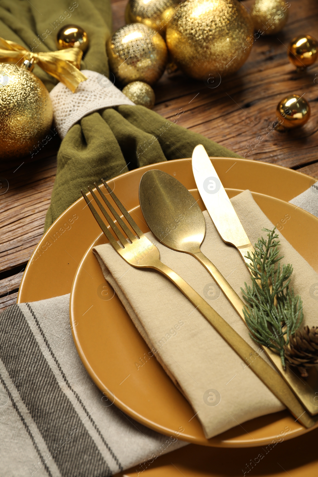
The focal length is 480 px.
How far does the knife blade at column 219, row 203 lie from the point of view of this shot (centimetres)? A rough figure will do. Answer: The z-distance from the camera to the knife blade at column 219, row 203 is 29 centimetres.
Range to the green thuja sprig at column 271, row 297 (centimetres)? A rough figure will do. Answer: The estimated depth of the green thuja sprig at column 271, row 297 from the camera is 25 centimetres.
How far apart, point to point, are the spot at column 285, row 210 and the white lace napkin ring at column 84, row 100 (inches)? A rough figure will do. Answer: In the real scene, the spot at column 285, row 210 and the white lace napkin ring at column 84, row 100 are separated by 7 inches, point to point.
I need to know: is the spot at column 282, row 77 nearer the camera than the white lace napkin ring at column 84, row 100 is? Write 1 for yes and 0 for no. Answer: 0
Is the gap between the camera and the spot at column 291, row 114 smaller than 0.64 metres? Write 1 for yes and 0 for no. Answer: 1
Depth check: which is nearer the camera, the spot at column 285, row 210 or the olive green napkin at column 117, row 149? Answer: For the spot at column 285, row 210 versus the olive green napkin at column 117, row 149, closer to the camera is the spot at column 285, row 210.
